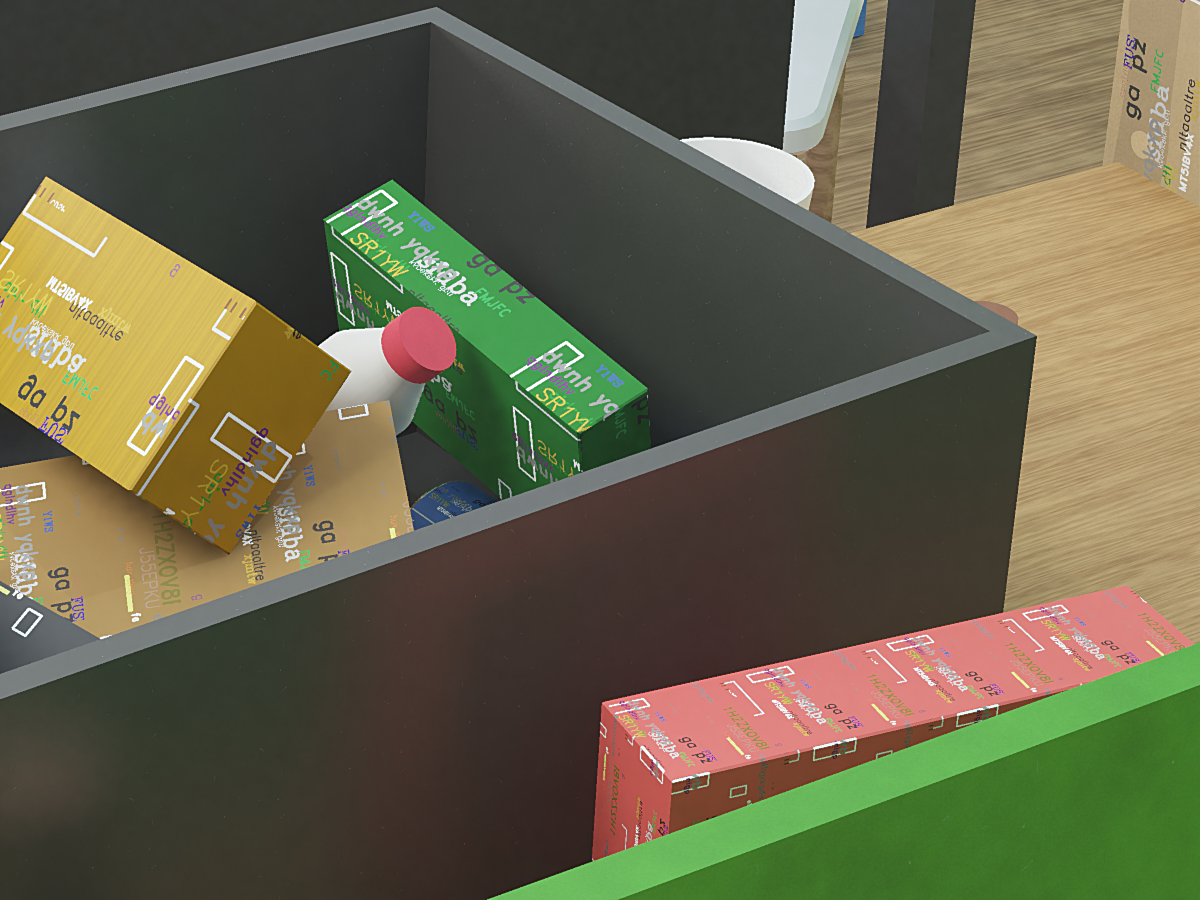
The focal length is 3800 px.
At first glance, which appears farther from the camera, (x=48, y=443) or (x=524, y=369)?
(x=48, y=443)

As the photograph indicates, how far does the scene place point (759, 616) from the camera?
4.846ft

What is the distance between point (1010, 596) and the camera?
5.800ft

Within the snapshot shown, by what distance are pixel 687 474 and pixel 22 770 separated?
11.34 inches

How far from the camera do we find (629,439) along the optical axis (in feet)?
5.307

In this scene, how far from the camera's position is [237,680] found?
4.298ft

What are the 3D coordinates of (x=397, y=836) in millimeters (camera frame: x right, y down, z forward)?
(-74, 142, 1396)

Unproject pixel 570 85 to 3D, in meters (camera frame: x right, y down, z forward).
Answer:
(-0.013, -0.164, 1.710)

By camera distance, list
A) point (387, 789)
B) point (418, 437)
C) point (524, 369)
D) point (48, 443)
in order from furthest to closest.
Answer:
point (418, 437), point (48, 443), point (524, 369), point (387, 789)

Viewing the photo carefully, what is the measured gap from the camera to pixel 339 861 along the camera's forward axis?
4.531ft

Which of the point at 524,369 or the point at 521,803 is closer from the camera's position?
the point at 521,803

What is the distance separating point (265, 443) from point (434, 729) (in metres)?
0.185

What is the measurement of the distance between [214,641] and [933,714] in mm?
266

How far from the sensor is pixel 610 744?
1.372 m

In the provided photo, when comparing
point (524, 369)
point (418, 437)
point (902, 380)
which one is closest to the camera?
point (902, 380)

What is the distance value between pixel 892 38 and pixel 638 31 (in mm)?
619

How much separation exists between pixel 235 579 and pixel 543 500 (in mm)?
191

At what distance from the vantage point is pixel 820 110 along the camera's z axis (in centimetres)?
285.1

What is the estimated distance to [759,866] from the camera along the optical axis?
46.00 inches

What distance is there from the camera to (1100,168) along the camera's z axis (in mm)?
2197

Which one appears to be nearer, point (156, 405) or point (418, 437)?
point (156, 405)

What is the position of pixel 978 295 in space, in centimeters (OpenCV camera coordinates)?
(20.3, -8.3, 204.3)

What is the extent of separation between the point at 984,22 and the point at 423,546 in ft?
9.745
